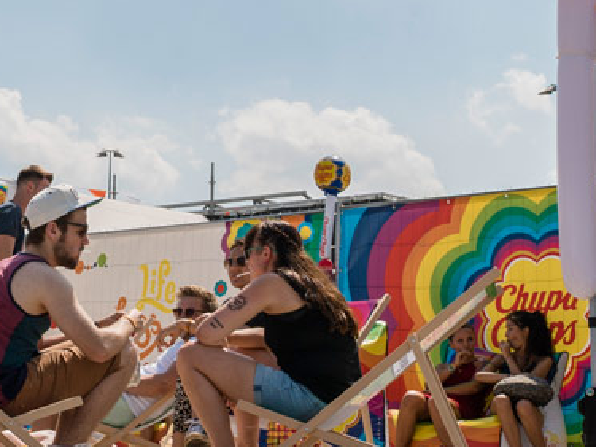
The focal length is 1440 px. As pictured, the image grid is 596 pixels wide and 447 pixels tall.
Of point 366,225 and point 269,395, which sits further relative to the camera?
point 366,225

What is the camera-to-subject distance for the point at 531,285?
361 inches

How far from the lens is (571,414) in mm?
9020

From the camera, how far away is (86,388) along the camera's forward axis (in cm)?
584

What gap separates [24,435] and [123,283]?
231 inches

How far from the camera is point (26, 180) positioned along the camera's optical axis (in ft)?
25.1

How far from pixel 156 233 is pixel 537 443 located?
12.4 feet

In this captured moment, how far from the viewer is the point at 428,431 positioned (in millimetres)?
8907

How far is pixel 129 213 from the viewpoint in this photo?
15.1m

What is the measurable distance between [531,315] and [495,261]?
0.60 m

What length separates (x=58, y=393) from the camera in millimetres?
5773

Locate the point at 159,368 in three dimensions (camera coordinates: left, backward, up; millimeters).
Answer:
(721, -7504, -754)

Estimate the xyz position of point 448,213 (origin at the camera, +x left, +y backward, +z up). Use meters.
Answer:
(-0.97, -9.56, 0.06)

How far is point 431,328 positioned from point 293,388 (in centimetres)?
61

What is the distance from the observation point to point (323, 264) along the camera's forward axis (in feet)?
32.3

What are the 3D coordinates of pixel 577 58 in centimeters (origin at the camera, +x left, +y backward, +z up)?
(-136, -730, 82)

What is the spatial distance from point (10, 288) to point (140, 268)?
5.48m

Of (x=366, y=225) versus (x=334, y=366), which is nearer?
(x=334, y=366)

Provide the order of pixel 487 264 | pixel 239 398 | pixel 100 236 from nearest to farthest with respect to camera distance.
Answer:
pixel 239 398
pixel 487 264
pixel 100 236

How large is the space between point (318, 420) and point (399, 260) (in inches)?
165

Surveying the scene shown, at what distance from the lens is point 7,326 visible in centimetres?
564

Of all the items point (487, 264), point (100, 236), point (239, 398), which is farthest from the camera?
point (100, 236)
